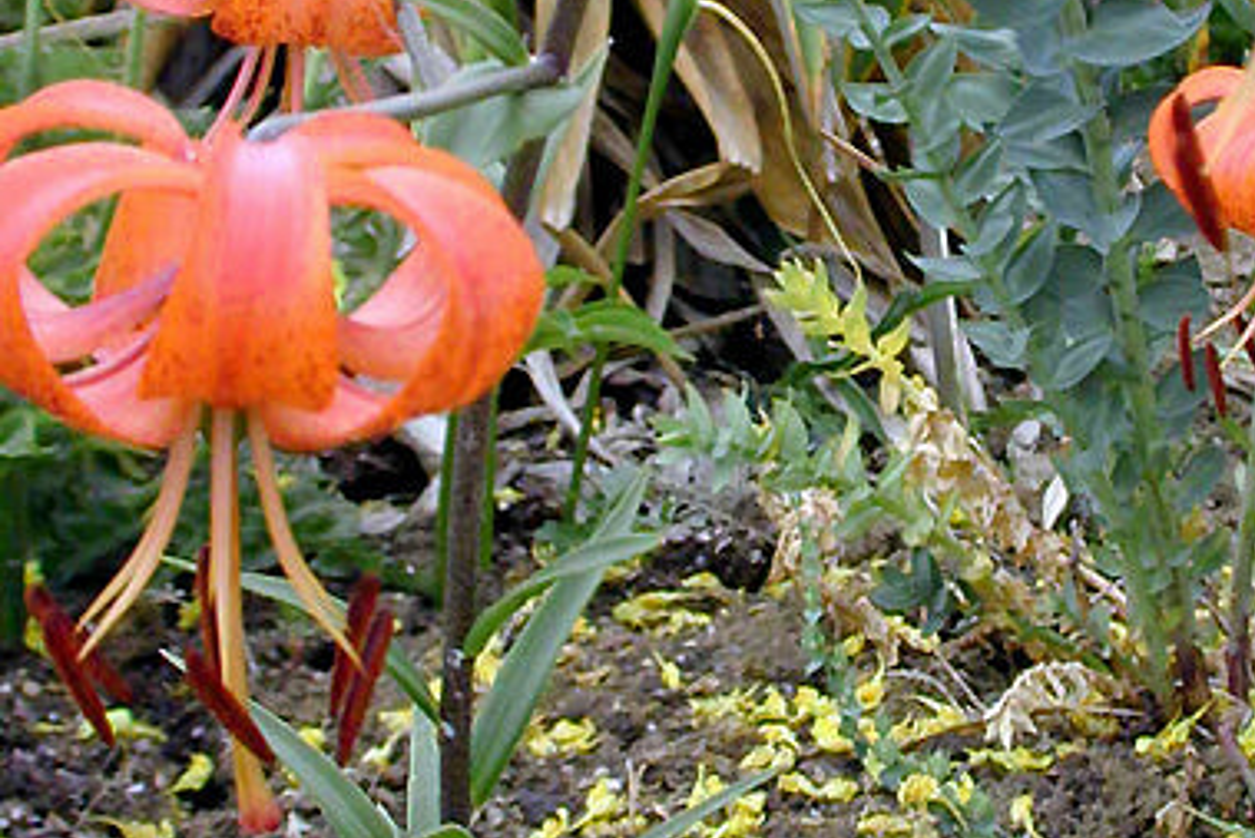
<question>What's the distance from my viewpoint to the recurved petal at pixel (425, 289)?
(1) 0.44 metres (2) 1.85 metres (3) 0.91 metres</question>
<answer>(1) 0.44 metres</answer>
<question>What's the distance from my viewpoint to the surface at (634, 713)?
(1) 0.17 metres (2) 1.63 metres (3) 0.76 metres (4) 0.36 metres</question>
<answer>(3) 0.76 metres</answer>
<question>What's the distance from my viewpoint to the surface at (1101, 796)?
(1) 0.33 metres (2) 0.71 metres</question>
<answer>(2) 0.71 metres</answer>
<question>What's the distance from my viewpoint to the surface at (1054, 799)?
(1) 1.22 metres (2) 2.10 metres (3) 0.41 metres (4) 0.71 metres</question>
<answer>(4) 0.71 metres</answer>
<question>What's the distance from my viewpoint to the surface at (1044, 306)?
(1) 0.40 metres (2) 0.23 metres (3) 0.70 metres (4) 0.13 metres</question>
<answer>(3) 0.70 metres</answer>
